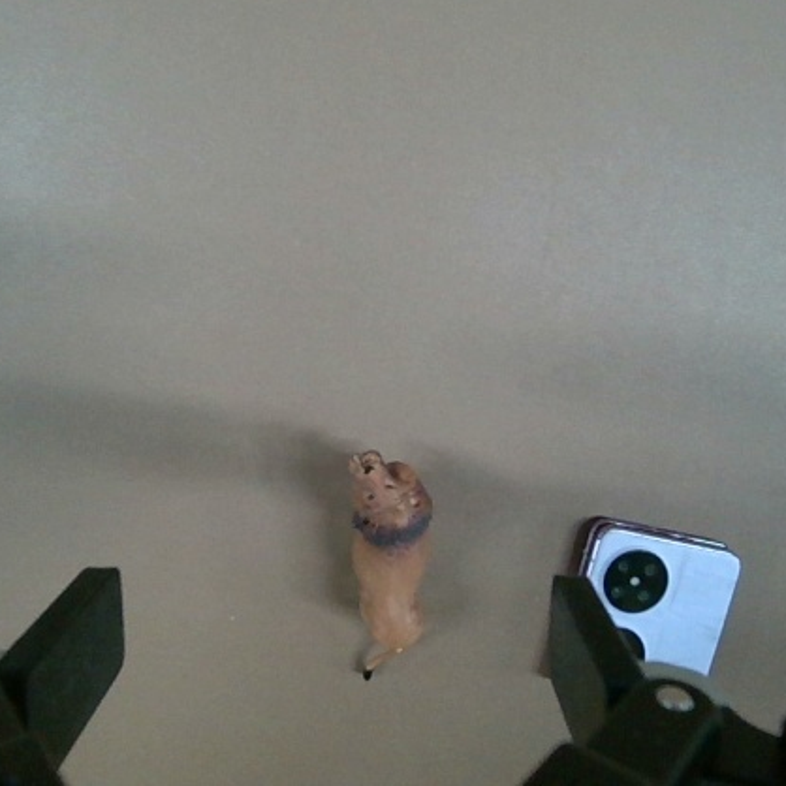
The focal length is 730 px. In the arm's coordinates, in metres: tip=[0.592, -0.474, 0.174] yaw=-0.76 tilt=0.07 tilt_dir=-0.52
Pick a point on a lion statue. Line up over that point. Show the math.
Lion statue: pixel (392, 563)
Going straight down, the gripper lands at: (336, 448)
Error right in the image ≈ 0.021 m
Error up in the image ≈ -0.035 m
Image right, in the arm's axes = (cos(yaw), sin(yaw)) = (cos(-0.76), sin(-0.76)) = (0.725, -0.689)
Image up, in the arm's axes = (-sin(yaw), cos(yaw)) = (0.689, 0.725)
Move = error right * image right + error up * image up = 0.021 * (0.725, -0.689) + (-0.035) * (0.689, 0.725) = (-0.009, -0.040) m
Target = tip + move = (0.592, -0.474) + (-0.009, -0.040) = (0.583, -0.514) m
Length of the move = sqrt((-0.009)^2 + (-0.040)^2) = 0.041 m
Lined up already (within 0.02 m)? 0.041 >= 0.02, so no
